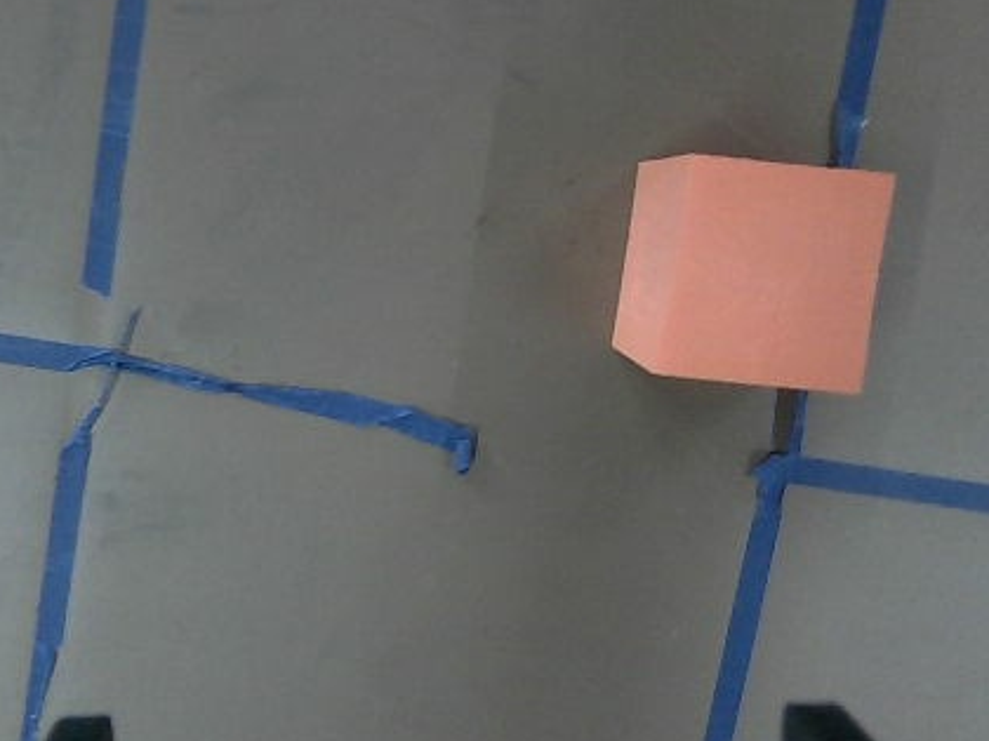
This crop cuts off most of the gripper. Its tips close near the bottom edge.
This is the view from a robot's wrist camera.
| range to the orange block | 0.304 m |
| pre-approach TCP alignment for the orange block | right by 0.095 m, up by 0.062 m |
